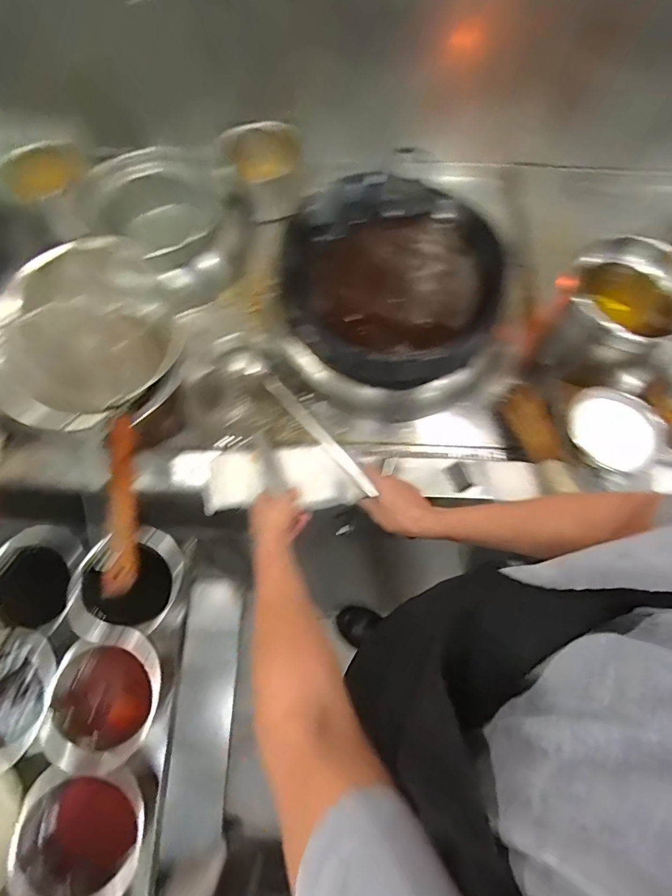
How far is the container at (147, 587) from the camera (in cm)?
65.6
